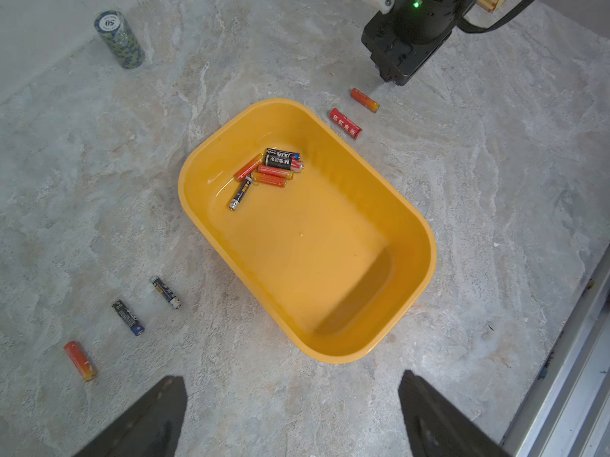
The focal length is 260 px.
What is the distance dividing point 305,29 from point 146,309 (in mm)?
417

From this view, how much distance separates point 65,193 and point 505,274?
20.88 inches

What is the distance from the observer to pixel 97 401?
0.242 metres

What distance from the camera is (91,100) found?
1.102ft

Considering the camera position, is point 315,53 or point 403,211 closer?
point 403,211

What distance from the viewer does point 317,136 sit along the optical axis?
291 mm

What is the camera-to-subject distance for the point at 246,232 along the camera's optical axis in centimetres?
29.7

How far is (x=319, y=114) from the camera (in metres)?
0.354

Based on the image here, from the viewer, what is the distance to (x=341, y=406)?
25.4cm

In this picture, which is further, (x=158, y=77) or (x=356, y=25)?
(x=356, y=25)

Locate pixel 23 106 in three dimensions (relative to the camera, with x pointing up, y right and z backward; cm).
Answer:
(15.1, -37.0, -32.8)

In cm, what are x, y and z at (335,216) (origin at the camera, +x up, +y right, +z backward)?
(1.2, 3.5, -30.9)

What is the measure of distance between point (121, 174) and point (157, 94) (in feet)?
0.380

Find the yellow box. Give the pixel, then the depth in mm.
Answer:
[428, 245], 241 mm

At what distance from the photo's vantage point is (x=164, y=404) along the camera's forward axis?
0.076 m

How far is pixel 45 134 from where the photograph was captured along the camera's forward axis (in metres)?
0.319

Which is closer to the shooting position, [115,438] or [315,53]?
[115,438]

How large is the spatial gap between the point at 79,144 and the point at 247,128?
0.734 ft
